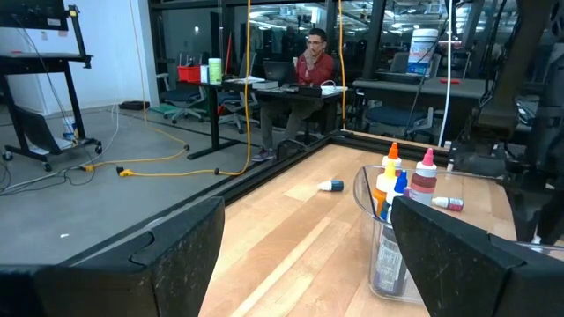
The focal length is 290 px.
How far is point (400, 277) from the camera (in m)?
0.298
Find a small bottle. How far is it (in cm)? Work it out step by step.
Pixel: (424, 179)
Endpoints: (414, 173), (437, 178)
Span in the image = sqrt((437 - 414)^2 + (178 - 173)^2) = 24 px
True span: about 3.3 cm
Distance = focal length * true span / span in the image = 290 * 3.3 / 24 = 39.9 cm
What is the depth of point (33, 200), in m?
2.070
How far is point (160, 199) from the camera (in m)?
2.187
